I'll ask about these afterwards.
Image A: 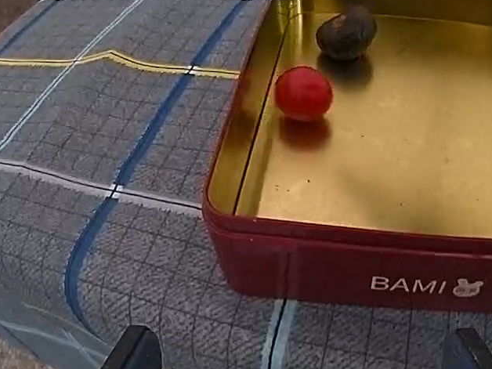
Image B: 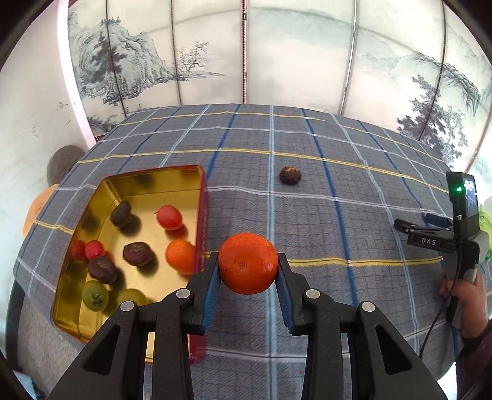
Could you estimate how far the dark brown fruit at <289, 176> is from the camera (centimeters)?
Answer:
roughly 28.2 cm
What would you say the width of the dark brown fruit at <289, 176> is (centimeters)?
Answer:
roughly 3.4 cm
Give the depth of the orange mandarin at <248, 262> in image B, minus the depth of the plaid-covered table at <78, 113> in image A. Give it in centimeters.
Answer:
-19.0 cm
